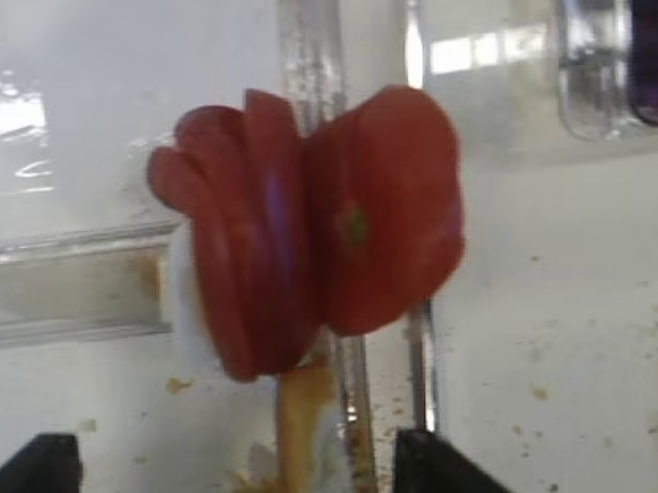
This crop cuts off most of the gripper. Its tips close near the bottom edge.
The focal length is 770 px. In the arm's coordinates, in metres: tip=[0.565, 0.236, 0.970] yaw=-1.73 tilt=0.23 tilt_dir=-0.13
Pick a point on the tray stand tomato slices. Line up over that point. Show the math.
Tray stand tomato slices: at (309, 226)
Where the gripper would land: (234, 362)
Error right in the image ≈ 0.021 m
Error up in the image ≈ 0.037 m
Image right, in the arm's axes = (cos(yaw), sin(yaw)) = (cos(-1.73), sin(-1.73)) = (-0.159, -0.987)
Image up, in the arm's axes = (-sin(yaw), cos(yaw)) = (0.987, -0.159)
Move = error right × image right + error up × image up = 0.021 × (-0.159, -0.987) + 0.037 × (0.987, -0.159) = (0.033, -0.027) m
Goal = tip + move = (0.565, 0.236) + (0.033, -0.027) = (0.598, 0.209) m
Length of the move = √(0.033² + (-0.027)²) = 0.043 m
Lined up already (within 0.02 m)? 0.043 ≥ 0.02, so no
